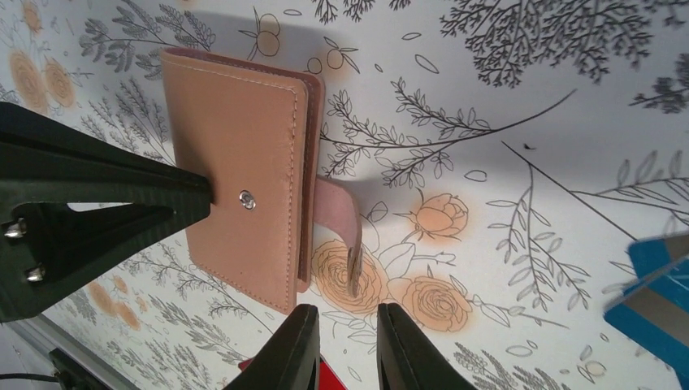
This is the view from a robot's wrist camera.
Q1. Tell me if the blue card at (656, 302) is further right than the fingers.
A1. Yes

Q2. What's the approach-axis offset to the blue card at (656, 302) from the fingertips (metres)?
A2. 0.009 m

